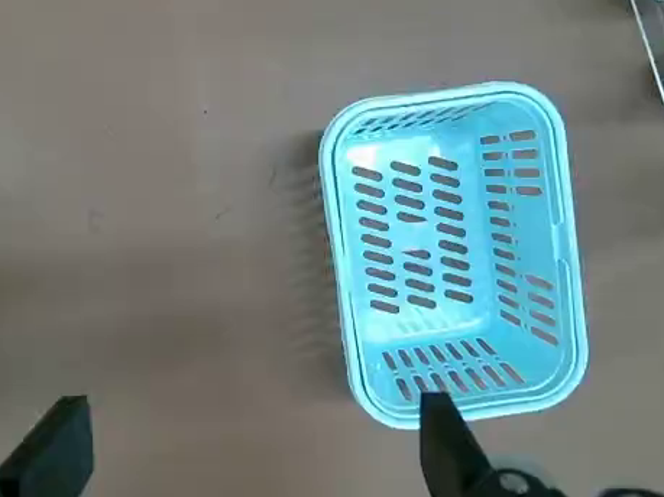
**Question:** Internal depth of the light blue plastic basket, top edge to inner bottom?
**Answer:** Approx. 5.8 inches.

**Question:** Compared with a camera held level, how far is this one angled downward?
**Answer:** Approx. 80°.

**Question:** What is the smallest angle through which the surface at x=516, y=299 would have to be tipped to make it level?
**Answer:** Approx. 84°.

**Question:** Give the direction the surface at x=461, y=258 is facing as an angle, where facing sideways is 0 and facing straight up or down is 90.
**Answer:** Approx. 87°.

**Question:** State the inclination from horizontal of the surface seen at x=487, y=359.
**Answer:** Approx. 84°.

